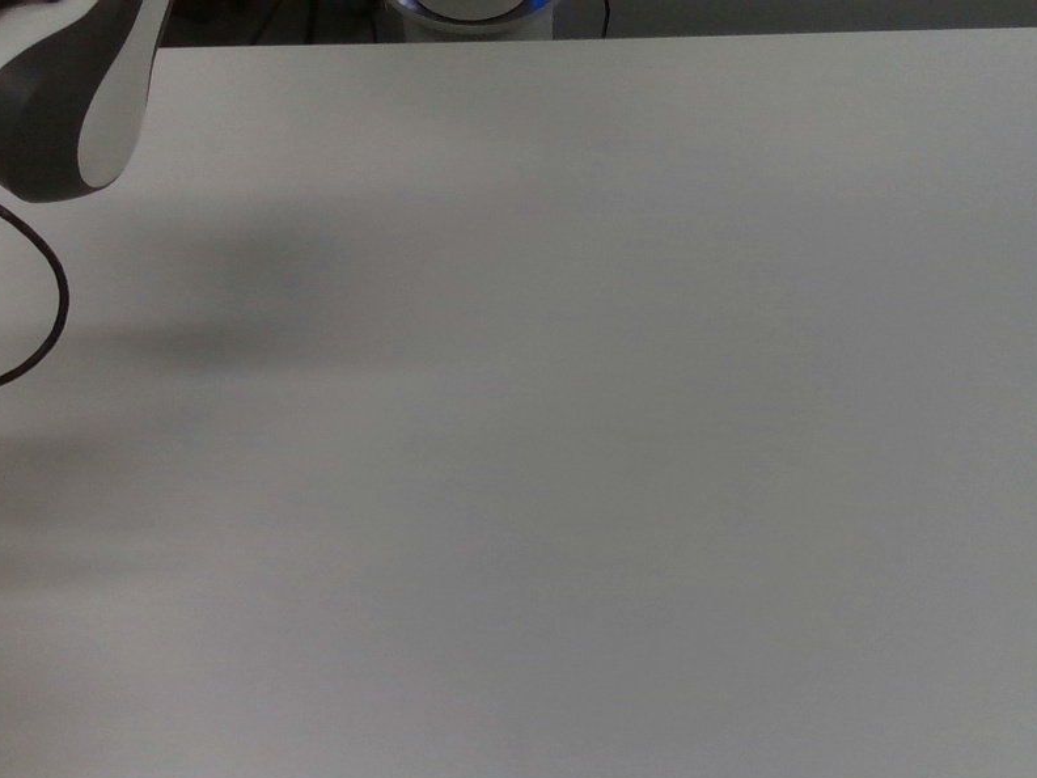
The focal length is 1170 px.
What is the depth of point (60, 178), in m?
0.617
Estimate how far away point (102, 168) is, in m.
0.624
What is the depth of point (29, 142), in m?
0.592
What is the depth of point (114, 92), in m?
0.608
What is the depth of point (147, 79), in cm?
63.7
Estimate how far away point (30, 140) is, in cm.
59.2
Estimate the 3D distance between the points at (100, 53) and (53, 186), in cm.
7.5
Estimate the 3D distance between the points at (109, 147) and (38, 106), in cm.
4.2
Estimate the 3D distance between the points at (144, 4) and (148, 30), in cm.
1.5
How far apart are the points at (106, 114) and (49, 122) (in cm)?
2.9
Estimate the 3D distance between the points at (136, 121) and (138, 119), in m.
0.001
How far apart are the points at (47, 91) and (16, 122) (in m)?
0.023
